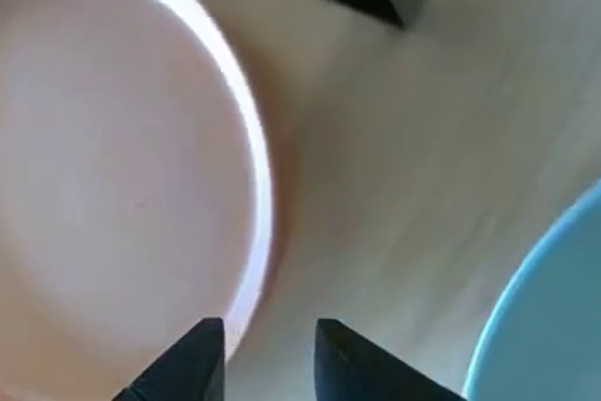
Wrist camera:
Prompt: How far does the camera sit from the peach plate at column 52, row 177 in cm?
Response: I'd say 21.3 cm.

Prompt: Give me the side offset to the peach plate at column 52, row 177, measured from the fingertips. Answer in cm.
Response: 7.7 cm to the left.

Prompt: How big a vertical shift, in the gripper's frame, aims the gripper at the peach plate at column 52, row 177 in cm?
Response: I'd say 0.8 cm up.

